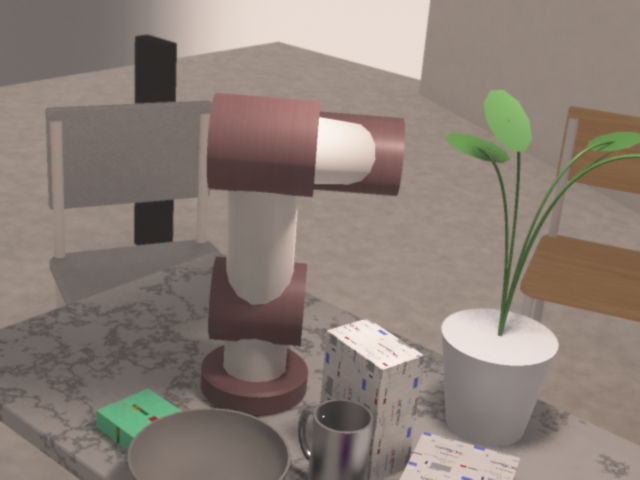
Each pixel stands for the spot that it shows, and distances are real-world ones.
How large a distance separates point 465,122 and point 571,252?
290.4 cm

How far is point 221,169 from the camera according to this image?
1.08 m

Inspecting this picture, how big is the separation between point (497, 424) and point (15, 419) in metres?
0.61

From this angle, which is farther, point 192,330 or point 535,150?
point 535,150

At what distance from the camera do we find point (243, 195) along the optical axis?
1128 mm

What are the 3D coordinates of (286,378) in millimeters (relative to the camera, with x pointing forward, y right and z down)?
(1306, -44, 183)

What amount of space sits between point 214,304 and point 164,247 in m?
1.43

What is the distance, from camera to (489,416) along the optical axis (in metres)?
1.23

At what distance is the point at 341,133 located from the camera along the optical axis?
1.24 m

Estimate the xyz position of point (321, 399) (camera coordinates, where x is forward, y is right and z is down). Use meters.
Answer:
(1.214, 0.002, 0.196)

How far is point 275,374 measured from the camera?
51.22 inches

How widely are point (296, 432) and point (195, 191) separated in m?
1.45

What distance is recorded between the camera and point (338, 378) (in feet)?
3.86

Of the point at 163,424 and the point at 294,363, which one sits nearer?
the point at 163,424

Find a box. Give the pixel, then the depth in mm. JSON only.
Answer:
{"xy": [376, 386], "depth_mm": 1119}

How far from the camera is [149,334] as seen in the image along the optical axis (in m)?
1.46

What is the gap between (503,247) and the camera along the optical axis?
400.1cm

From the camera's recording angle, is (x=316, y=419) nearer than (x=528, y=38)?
Yes
